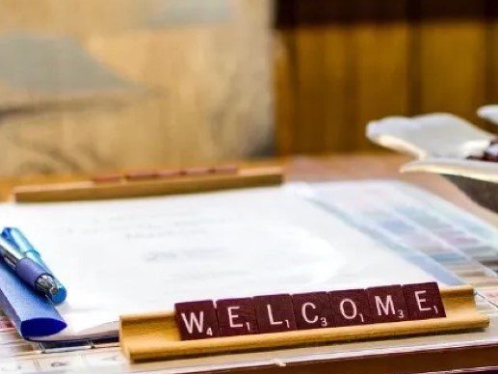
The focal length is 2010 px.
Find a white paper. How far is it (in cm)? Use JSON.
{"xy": [196, 250], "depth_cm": 117.3}
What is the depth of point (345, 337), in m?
1.008
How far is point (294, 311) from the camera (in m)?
1.009
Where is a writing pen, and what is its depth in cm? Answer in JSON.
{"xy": [22, 265], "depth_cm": 108.1}
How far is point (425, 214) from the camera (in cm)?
131.2
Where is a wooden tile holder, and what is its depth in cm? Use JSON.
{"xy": [171, 346], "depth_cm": 98.0}
